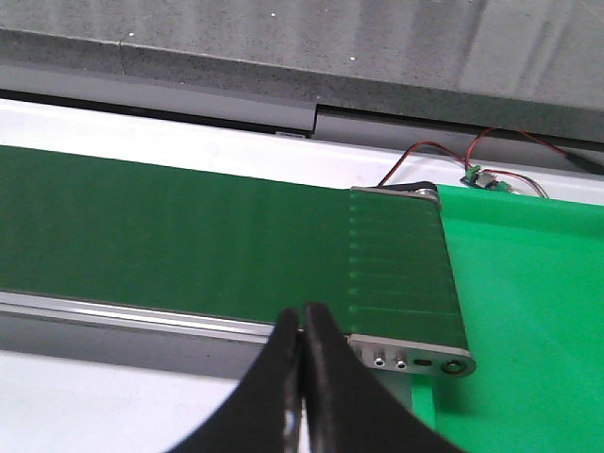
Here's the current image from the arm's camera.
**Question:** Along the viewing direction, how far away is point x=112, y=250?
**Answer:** Roughly 32.7 cm from the viewpoint.

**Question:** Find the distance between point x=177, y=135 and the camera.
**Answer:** Maybe 56.3 cm.

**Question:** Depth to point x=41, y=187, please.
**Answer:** That's 36.8 cm.

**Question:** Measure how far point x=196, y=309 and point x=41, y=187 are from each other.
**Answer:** The distance is about 17.4 cm.

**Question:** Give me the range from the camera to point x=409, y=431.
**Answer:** Looks like 6.4 cm.

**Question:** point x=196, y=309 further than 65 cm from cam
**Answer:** no

